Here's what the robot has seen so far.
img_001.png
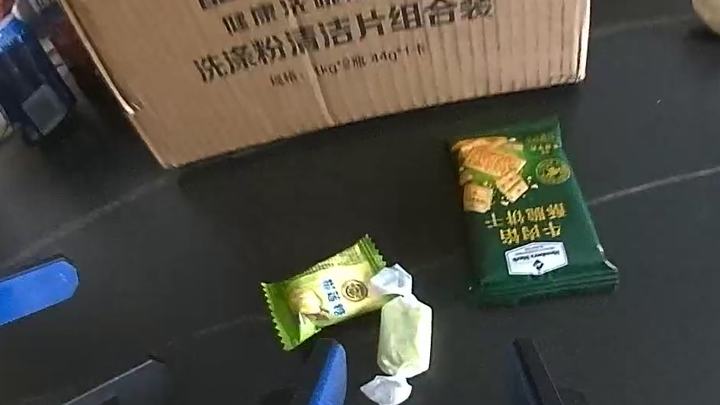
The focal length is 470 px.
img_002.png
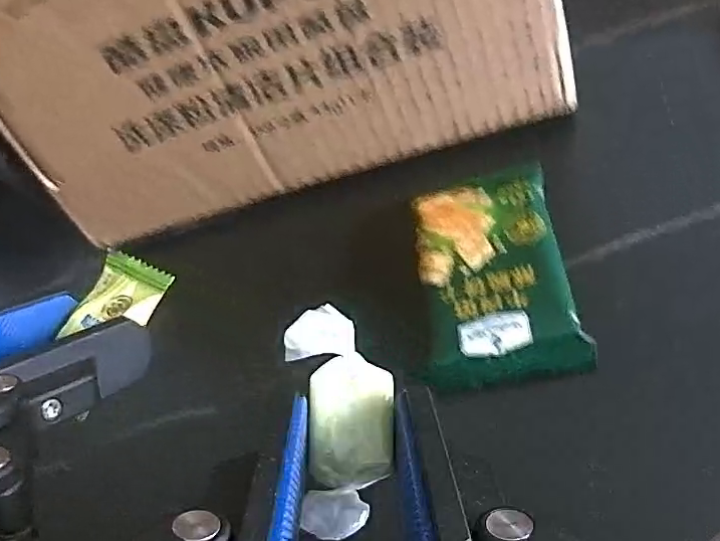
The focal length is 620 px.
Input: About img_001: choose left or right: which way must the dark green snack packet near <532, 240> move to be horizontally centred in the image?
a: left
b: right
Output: a
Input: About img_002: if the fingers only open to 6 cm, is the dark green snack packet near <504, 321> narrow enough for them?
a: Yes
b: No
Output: a
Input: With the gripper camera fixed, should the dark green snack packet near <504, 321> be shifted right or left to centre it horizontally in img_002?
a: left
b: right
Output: a
